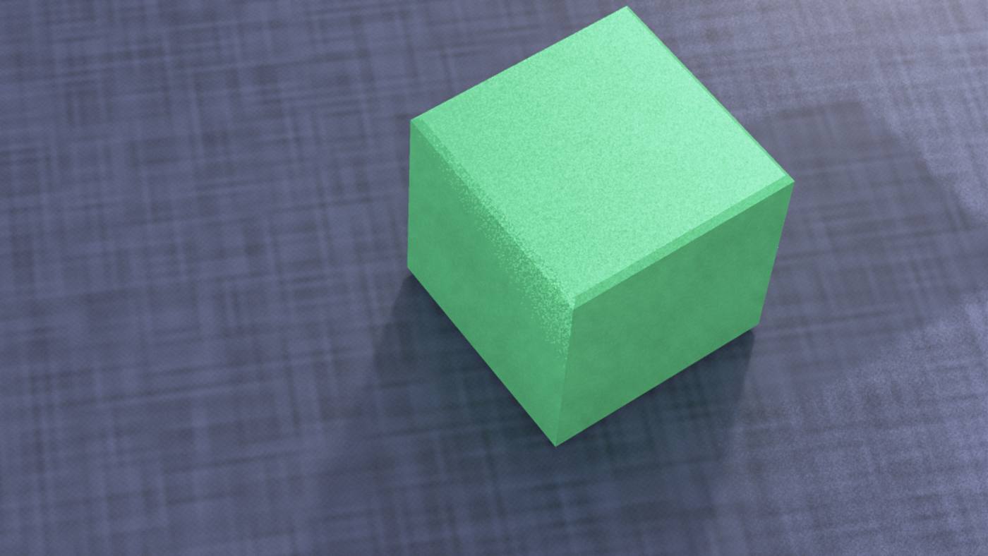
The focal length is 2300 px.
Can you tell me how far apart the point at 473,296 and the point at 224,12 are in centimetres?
9.4

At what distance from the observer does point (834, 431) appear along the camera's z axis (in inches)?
16.06

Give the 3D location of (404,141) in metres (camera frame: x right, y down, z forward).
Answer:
(-0.017, -0.026, 0.440)

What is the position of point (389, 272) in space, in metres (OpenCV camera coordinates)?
(-0.019, -0.001, 0.423)

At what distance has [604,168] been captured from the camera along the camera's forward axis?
1.250ft

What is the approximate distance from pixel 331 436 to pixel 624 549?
55 mm

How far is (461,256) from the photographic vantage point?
15.61 inches

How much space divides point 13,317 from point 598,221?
11.2 cm

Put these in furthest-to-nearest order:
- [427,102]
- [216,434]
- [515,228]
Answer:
[427,102] → [216,434] → [515,228]

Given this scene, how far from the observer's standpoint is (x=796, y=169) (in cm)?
44.1

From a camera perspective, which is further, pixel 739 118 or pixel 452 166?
pixel 739 118

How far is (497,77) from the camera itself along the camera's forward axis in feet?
1.282

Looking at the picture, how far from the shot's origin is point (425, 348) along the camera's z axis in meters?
0.414

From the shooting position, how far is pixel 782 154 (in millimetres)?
443

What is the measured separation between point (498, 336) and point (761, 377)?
5.0cm

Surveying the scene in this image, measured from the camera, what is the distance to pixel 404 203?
0.432 meters

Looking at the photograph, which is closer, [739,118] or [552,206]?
[552,206]
